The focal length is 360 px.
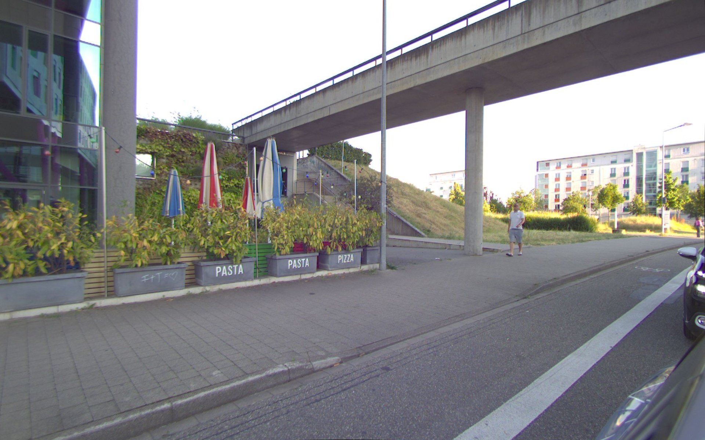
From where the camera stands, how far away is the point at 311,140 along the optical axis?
69.1ft

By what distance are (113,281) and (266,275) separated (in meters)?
2.64

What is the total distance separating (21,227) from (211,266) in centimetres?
259

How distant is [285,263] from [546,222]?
3343cm

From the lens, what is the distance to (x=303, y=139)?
20.6 metres

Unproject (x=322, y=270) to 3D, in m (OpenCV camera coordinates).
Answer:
(-0.56, 1.15, 8.03)

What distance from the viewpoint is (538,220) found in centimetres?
3501

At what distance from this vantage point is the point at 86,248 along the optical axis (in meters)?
5.36

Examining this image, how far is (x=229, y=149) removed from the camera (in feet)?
68.8

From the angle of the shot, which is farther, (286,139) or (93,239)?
(286,139)

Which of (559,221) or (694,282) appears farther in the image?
(559,221)

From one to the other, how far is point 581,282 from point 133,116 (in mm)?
10222

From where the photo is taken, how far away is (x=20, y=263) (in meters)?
4.73

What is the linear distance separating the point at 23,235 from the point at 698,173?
108 m

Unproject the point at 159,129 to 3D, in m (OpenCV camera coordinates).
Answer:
(-9.54, -4.22, 18.49)

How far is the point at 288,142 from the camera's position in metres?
21.8

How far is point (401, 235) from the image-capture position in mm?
19892

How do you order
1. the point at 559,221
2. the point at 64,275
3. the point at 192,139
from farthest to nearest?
1. the point at 559,221
2. the point at 192,139
3. the point at 64,275

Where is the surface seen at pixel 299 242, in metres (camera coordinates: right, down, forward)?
(-1.08, 0.59, 8.19)

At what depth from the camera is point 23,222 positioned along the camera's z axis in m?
4.87

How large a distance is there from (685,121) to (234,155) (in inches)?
1349

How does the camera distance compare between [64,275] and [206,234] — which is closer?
[64,275]

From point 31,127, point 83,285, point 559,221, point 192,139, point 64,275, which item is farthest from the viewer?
point 559,221
